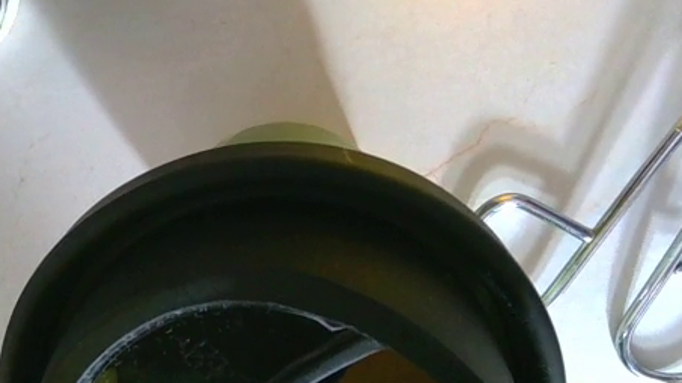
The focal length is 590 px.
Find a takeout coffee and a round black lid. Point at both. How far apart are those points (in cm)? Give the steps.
Takeout coffee: at (279, 145), depth ≈ 8.5 cm
Round black lid: at (279, 379), depth ≈ 8.0 cm
Gap across the image ≈ 3.2 cm
Depth gap = 8.5 - 8.0 = 0.5 cm
Straight-line distance = √(gap across the image² + depth gap²) = √(3.2² + 0.5²) = 3.2 cm
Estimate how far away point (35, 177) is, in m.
0.195
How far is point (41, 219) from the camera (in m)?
0.200
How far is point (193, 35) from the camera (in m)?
0.177
